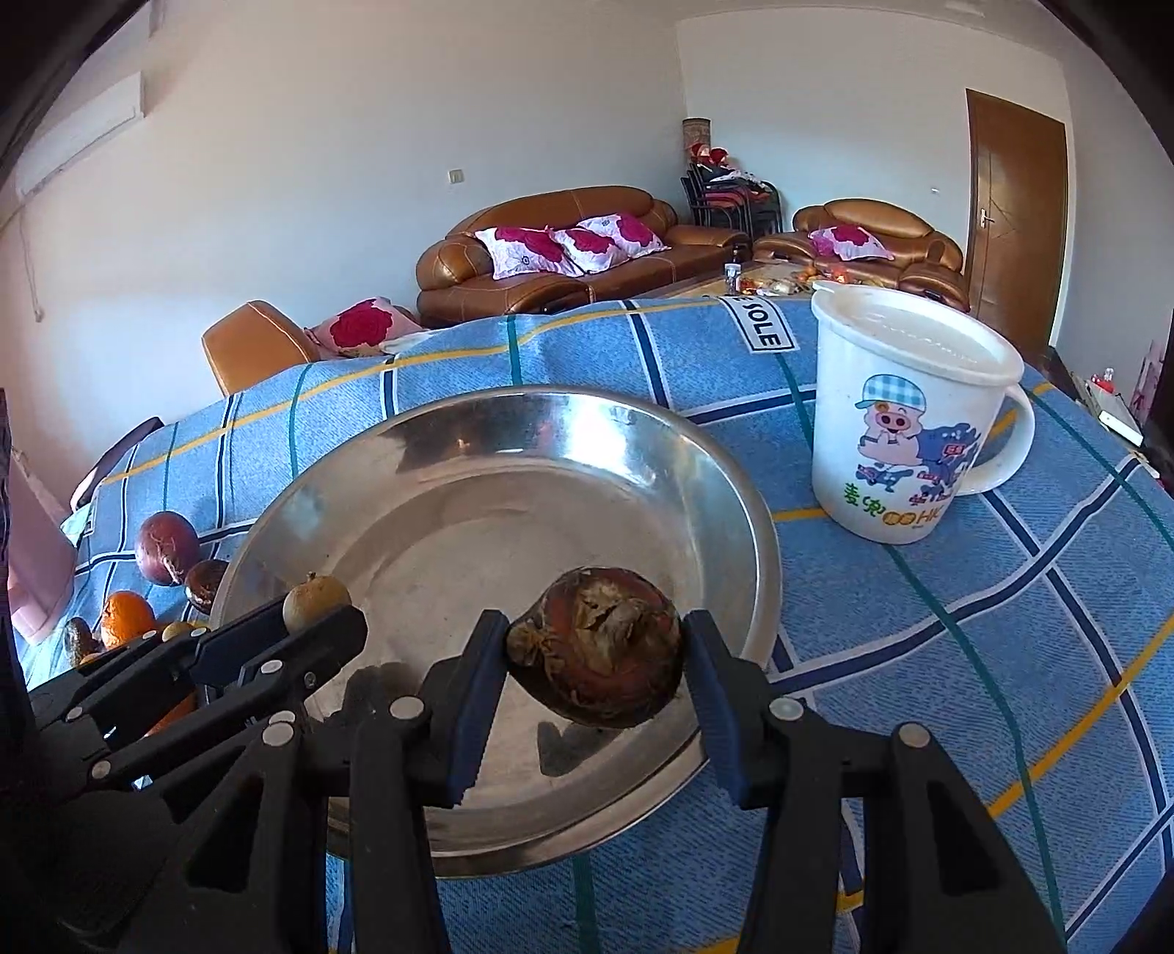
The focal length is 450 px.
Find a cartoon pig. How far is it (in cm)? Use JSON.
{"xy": [905, 418], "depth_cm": 13.4}
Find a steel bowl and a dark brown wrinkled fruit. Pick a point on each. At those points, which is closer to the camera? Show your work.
Steel bowl: at (698, 470), depth ≈ 18.7 cm
Dark brown wrinkled fruit: at (599, 657), depth ≈ 10.0 cm
Compare the depths: 10.0 < 18.7
Closer to the camera: dark brown wrinkled fruit
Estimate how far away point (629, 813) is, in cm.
8.4
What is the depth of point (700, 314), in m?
0.256
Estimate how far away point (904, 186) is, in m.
2.167
